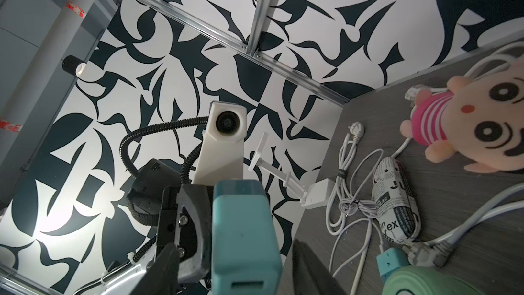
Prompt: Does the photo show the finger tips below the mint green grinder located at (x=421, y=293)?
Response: no

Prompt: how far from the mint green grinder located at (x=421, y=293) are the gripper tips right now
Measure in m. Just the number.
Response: 0.228

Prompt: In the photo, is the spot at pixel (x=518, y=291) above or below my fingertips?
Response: below

